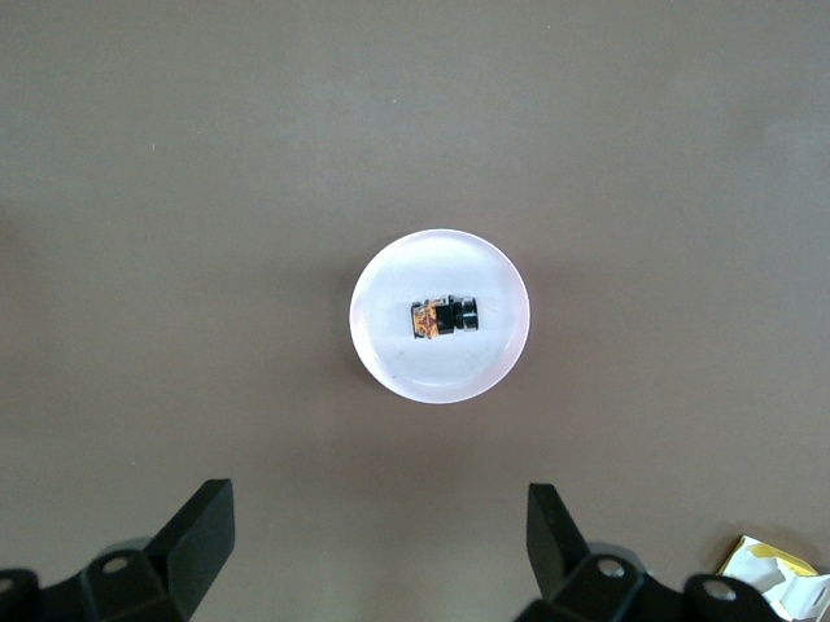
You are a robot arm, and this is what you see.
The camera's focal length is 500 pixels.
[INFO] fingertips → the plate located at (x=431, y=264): 37.1 cm
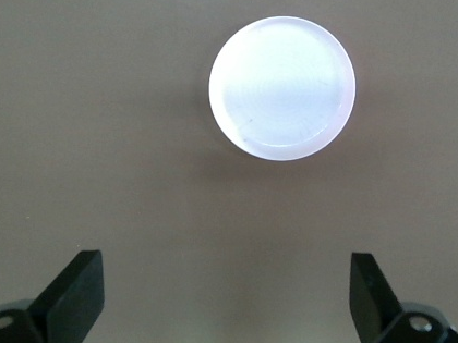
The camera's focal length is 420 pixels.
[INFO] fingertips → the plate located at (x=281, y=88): 39.7 cm
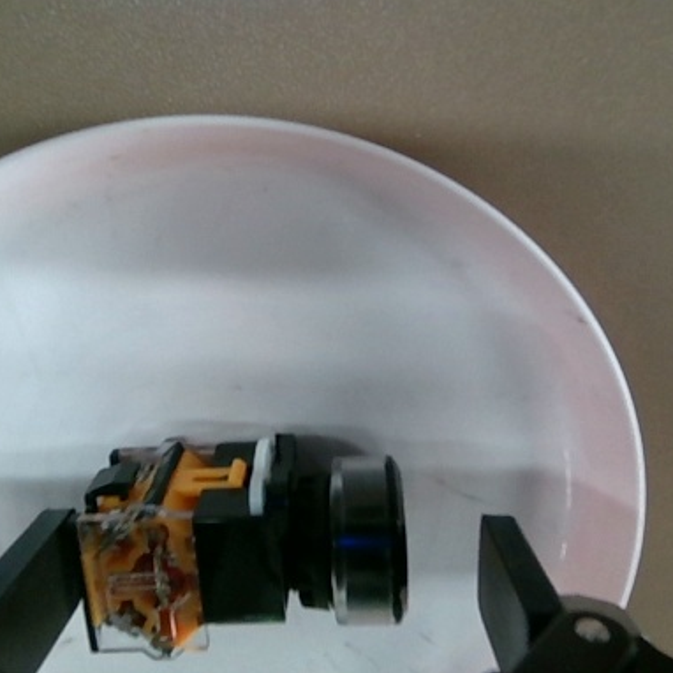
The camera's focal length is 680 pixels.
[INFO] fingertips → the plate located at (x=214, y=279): 6.5 cm
